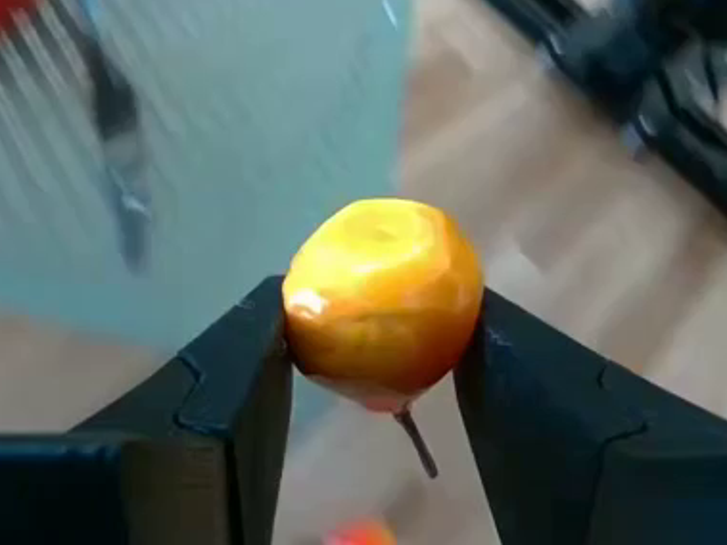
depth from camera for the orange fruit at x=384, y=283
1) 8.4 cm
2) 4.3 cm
1
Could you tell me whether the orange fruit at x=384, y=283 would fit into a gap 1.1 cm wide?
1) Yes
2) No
2
